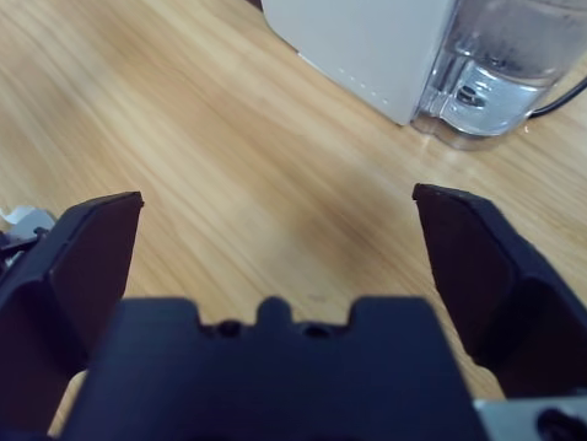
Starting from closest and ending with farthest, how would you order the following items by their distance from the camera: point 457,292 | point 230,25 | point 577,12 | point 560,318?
point 560,318 < point 457,292 < point 577,12 < point 230,25

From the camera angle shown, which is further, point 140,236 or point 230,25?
point 230,25

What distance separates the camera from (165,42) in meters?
0.371

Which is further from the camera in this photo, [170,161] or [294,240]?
[170,161]

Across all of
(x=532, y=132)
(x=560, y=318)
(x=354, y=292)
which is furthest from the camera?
(x=532, y=132)

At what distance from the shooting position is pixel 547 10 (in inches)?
6.63

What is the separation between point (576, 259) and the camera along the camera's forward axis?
27.1cm

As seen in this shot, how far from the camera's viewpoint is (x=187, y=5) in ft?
1.254

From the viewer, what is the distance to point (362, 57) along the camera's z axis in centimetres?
28.0

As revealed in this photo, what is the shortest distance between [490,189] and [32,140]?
0.425 m

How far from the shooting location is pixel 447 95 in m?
0.258

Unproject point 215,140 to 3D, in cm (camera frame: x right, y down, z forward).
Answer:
(-7.2, -7.4, 33.1)

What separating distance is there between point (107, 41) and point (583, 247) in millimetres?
476

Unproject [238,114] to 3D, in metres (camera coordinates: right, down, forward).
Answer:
(-0.051, -0.099, 0.336)

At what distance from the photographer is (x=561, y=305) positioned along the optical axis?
0.071 m

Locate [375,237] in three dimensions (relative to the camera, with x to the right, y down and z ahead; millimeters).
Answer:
(64, 13, 290)

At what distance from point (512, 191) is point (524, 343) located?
0.810 ft

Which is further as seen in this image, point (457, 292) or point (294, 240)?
point (294, 240)

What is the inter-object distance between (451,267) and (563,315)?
3.3cm

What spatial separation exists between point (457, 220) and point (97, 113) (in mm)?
366

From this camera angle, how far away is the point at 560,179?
28.9 centimetres

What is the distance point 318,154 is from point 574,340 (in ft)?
0.861

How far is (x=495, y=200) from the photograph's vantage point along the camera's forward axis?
0.290 meters
